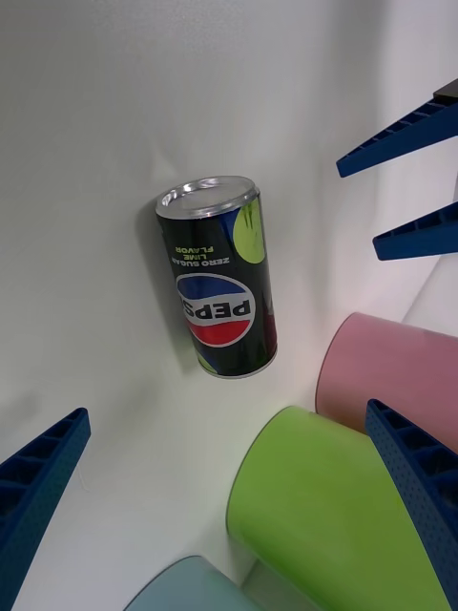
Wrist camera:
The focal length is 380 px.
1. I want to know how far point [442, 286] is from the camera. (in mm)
782 mm.
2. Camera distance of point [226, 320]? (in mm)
198 mm.
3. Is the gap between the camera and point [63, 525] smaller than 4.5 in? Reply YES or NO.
NO.
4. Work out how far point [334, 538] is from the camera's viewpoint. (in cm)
28.7 cm.
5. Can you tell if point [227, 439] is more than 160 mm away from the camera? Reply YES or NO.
YES.
